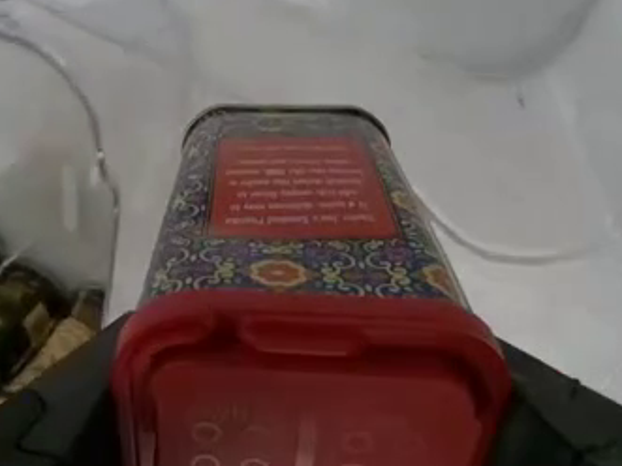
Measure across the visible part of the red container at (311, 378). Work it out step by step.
Physical size ≈ 4.2 cm
Opposite edges: (123, 338), (491, 338)
Size in pixels = 491 - 123 = 368 px
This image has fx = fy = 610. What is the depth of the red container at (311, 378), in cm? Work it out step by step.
Depth = focal length · physical size / size in pixels = 610 · 4.2 / 368 = 7.0 cm
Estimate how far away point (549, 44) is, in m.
0.230
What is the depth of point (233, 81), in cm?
27.9
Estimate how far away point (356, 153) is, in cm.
10.6
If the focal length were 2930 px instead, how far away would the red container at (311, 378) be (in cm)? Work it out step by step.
Depth = focal length · physical size / size in pixels = 2930 · 4.2 / 368 = 33.4 cm
